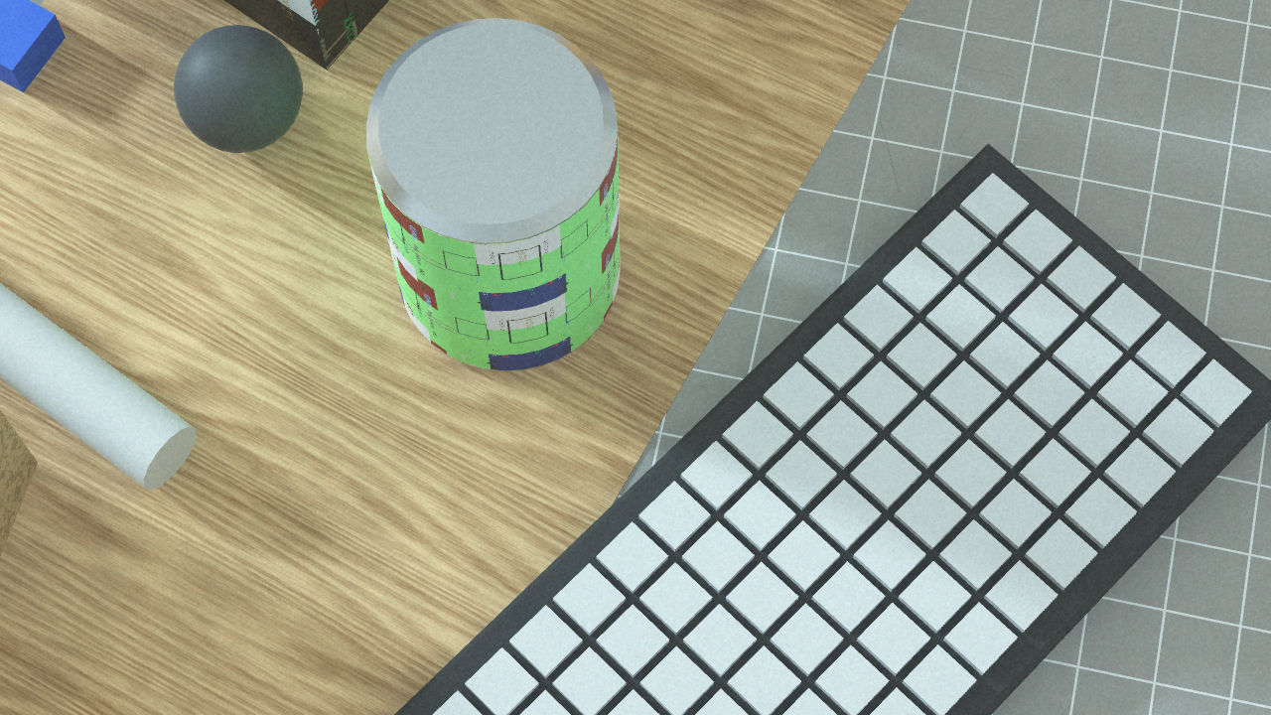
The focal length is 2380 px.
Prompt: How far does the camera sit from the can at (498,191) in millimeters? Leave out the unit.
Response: 690

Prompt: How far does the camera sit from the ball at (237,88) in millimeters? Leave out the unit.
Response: 780

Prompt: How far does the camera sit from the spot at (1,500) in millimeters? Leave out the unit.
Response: 750

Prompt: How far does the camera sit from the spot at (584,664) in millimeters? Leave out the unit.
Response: 733

